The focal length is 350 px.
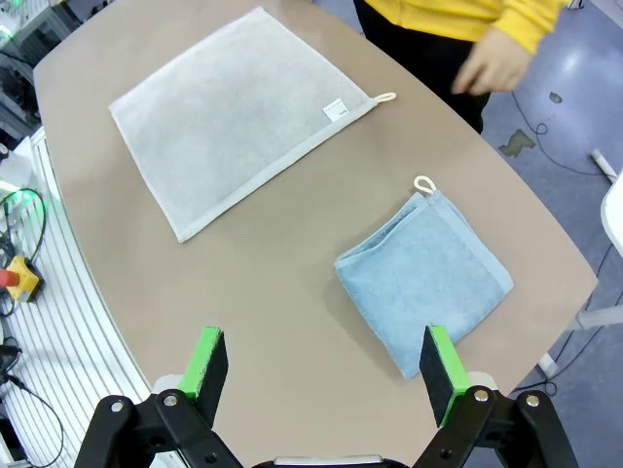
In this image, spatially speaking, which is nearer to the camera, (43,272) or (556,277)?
(556,277)

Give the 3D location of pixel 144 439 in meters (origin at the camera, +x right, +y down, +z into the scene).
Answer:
(-0.049, 0.058, 0.083)

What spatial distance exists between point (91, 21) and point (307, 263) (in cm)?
87.2

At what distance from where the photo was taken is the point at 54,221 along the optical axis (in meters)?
0.668

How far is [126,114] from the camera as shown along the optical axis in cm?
55.7

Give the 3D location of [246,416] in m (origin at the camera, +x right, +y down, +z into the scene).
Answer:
(-0.084, 0.225, 0.405)

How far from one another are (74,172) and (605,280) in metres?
1.895

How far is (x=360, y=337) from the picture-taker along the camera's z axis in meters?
0.422

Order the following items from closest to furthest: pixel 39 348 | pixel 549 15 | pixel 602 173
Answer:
pixel 549 15, pixel 39 348, pixel 602 173

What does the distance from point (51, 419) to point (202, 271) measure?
1.818 ft

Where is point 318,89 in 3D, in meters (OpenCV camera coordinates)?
(0.009, -0.239, 0.528)

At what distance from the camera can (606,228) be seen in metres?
0.438

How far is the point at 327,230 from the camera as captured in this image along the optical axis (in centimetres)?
46.3

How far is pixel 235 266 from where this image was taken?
0.460 m

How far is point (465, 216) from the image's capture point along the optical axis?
0.454 metres

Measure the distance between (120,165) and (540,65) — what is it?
2.058 m

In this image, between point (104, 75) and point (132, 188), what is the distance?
12.56 inches

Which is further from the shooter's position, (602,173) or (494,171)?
(602,173)

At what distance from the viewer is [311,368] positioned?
417 millimetres

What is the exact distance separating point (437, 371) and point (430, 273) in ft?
1.051

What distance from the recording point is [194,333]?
439 mm

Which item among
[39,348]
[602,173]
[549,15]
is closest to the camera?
[549,15]

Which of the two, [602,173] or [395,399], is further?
[602,173]
